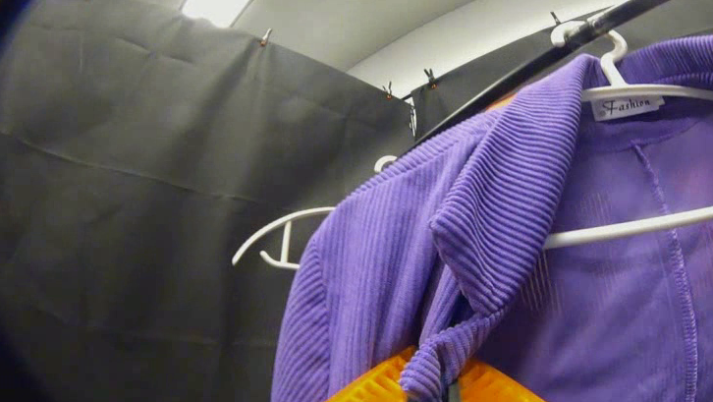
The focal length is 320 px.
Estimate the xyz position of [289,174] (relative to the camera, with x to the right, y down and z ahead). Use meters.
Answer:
(-0.177, -0.076, 0.803)

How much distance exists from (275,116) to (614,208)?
34.30 inches

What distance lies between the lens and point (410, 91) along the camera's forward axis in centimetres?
125.7

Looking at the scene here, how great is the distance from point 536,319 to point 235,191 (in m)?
0.701

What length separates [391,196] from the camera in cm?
14.7

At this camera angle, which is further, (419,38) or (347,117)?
(419,38)

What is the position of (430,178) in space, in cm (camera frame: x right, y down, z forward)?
(3.4, -1.2, 14.2)

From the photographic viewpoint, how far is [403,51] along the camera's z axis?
245.5 centimetres

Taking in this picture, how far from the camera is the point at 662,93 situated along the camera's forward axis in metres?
0.097

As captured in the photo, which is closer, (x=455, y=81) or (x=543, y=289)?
(x=543, y=289)

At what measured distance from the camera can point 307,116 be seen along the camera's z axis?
3.021 feet

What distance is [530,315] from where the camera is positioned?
11.6cm

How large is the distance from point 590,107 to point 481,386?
0.165 meters

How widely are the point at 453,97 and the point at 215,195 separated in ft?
2.740

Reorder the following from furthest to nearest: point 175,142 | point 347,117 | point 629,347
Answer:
point 347,117 > point 175,142 > point 629,347

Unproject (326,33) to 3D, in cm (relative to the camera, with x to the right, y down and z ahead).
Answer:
(-34.8, -159.3, 234.3)

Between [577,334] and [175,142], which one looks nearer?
[577,334]

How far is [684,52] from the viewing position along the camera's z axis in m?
0.077

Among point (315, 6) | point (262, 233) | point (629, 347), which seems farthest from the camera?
point (315, 6)

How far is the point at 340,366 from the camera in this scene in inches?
4.50

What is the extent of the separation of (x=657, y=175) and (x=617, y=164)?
0.081 feet

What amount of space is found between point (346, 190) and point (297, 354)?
0.760 metres

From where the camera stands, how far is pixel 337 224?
15.7cm
